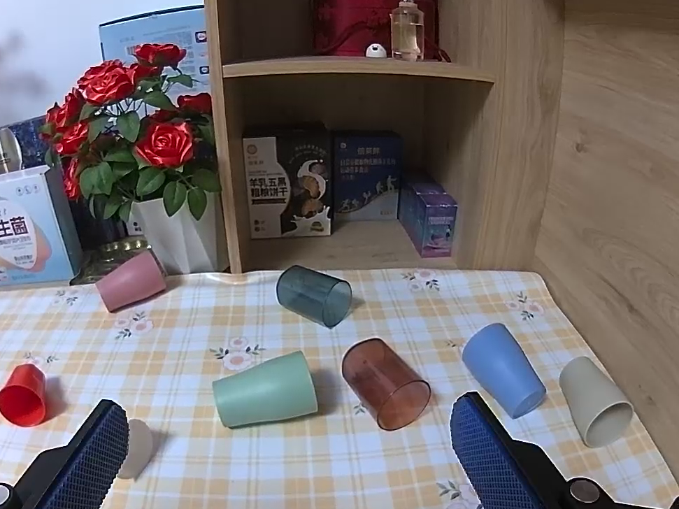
A string stretched from the green cup at column 270, row 391 to the white cup at column 601, row 410 would measure 36.6 cm.
The object referred to as the green cup at column 270, row 391 is roughly 10.4 cm long.
In reality, the green cup at column 270, row 391 is 6.3 cm wide.
Comparing how far the white cup at column 601, row 410 and the red cup at column 22, row 404 are from the camera, the nearer is the white cup.
